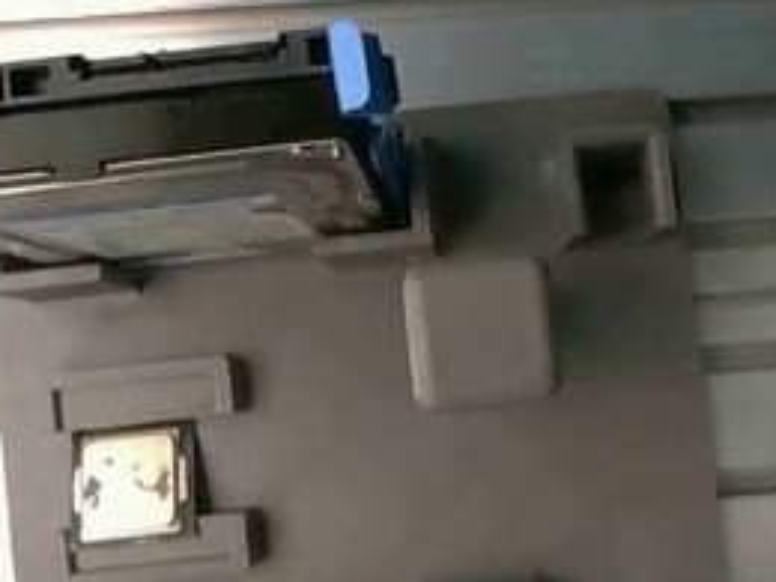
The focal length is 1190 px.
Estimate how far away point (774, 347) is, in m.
0.377
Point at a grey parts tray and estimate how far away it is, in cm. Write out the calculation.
Pixel: (359, 490)
Edges: (9, 491), (706, 417)
Span in the image = sqrt((706 - 9)**2 + (491 - 417)**2) = 701 px
Actual span ~ 21.7 cm
Depth = focal length * actual span / span in the image = 1190 * 21.7 / 701 = 36.8 cm
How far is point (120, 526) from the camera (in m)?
0.351
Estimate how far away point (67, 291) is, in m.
0.345
